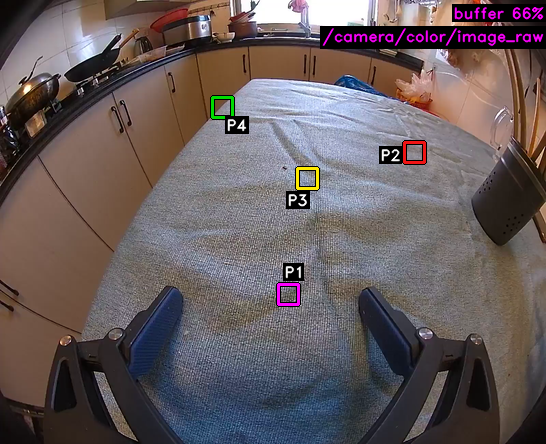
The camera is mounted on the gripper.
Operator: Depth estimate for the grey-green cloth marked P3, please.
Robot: Roughly 6.6 inches.
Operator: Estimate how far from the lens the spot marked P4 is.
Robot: Roughly 10.4 inches.
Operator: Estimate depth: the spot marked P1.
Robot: Roughly 4.4 inches.
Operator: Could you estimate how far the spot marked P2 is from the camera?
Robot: Roughly 8.2 inches.
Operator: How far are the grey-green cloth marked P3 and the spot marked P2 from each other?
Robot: Roughly 6.6 inches.
